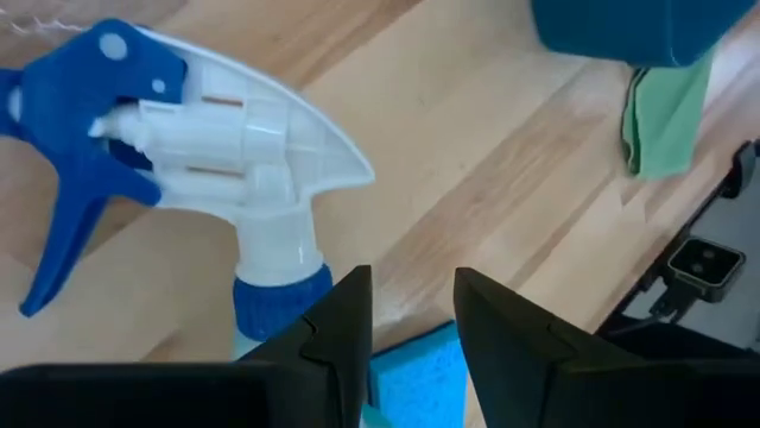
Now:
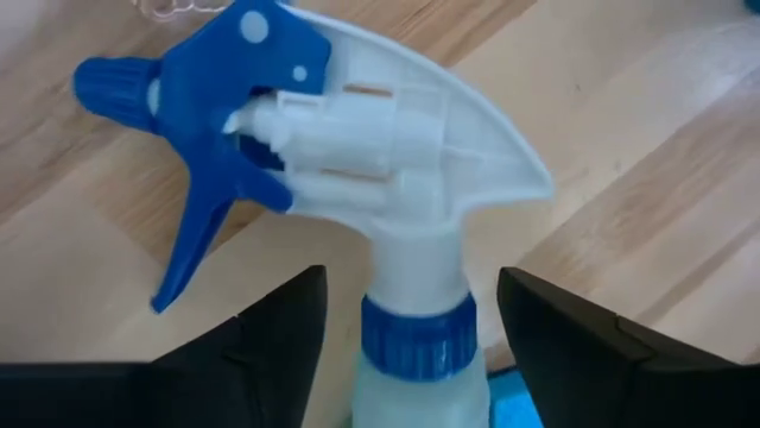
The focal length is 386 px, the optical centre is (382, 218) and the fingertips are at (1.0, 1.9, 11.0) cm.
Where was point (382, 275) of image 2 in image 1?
[247, 253]
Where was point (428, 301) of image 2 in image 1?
[287, 272]
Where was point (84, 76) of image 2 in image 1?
out of view
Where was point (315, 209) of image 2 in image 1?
[184, 203]
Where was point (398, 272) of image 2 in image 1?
[262, 252]
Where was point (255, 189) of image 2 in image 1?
[125, 186]
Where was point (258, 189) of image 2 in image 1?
[127, 186]
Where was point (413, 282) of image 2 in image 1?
[273, 256]
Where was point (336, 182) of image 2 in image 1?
[201, 178]
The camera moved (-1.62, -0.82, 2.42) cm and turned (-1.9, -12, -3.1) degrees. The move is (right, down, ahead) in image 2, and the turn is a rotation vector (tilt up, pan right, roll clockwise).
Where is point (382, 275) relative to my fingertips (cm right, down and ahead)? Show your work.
In image 1: (247, 253)
Lens distortion: small
Corrected for the turn = (247, 253) rotated by (1.9, 12, 3.1) degrees = (332, 234)
Disparity in x = 332 − 382 = -50 px
Pixels from centre = 332 − 382 = -50 px
Depth = (focal length × move right − pixels from centre × move ahead) / disparity = (386 × (-1.62) − (-50) × 2.42) / (-50) = (-625.32 − (-121)) / (-50) = -504.32 / (-50) = 10.1 cm
Right of the camera = (x − centre x) × depth / focal length = (382 − 382) × 10.1 / 386 = 0.0 cm
Down from the camera = (y − centre y) × depth / focal length = (275 − 218) × 10.1 / 386 = 1.5 cm
Offset = (right, down, depth) − fingertips = (0.0, 1.5, 10.1) − (1.0, 1.9, 11.0) = (-1.0, -0.4, -0.9) cm
Between the fingers? yes
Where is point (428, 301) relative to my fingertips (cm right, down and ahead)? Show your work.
In image 1: (287, 272)
Lens distortion: small
Corrected for the turn = (287, 272) rotated by (1.9, 12, 3.1) degrees = (368, 255)
Disparity in x = 368 − 428 = -60 px
Pixels from centre = 368 − 382 = -14 px
Depth = (focal length × move right − pixels from centre × move ahead) / disparity = (386 × (-1.62) − (-14) × 2.42) / (-60) = (-625.32 − (-33.88)) / (-60) = -591.44 / (-60) = 9.9 cm
Right of the camera = (x − centre x) × depth / focal length = (428 − 382) × 9.9 / 386 = 1.2 cm
Down from the camera = (y − centre y) × depth / focal length = (301 − 218) × 9.9 / 386 = 2.1 cm
Offset = (right, down, depth) − fingertips = (1.2, 2.1, 9.9) − (1.0, 1.9, 11.0) = (0.2, 0.2, -1.1) cm
Between the fingers? yes
